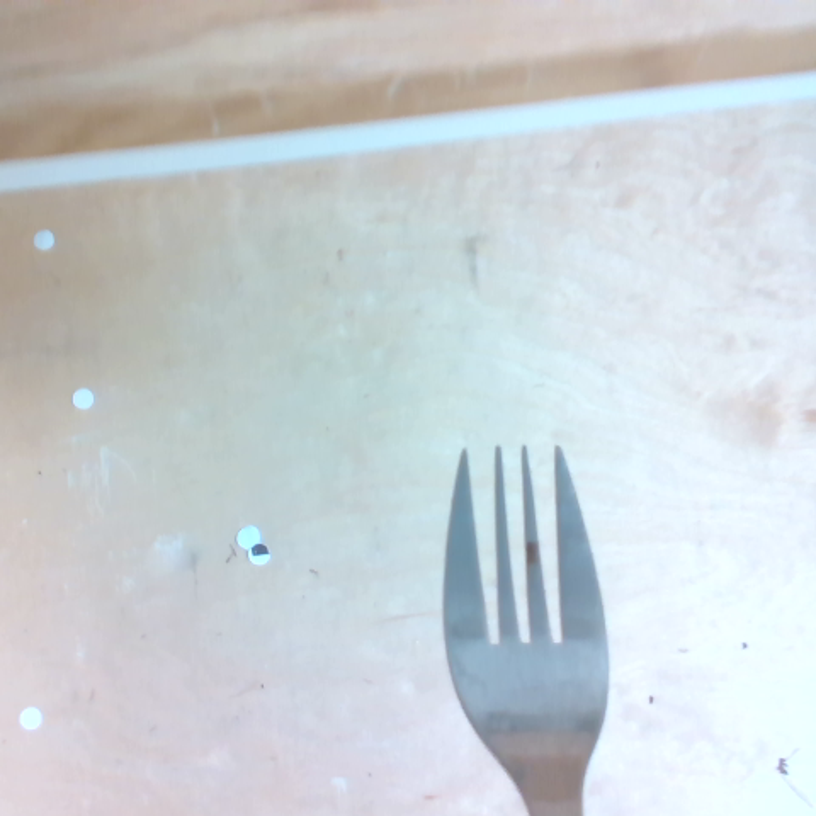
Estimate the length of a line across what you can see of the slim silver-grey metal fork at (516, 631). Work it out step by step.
Actual span ≈ 5.9 cm
Edge pixels: (444, 631), (606, 631)
Apparent span = 606 - 444 = 162 px
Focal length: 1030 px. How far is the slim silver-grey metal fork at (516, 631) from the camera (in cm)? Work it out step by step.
Distance = focal length × actual span / apparent span = 1030 × 5.9 / 162 = 37.5 cm
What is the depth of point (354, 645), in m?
0.383
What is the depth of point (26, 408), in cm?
39.6
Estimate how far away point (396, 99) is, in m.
0.211
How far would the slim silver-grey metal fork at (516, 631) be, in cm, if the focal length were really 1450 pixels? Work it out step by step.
Distance = focal length × actual span / apparent span = 1450 × 5.9 / 162 = 52.8 cm
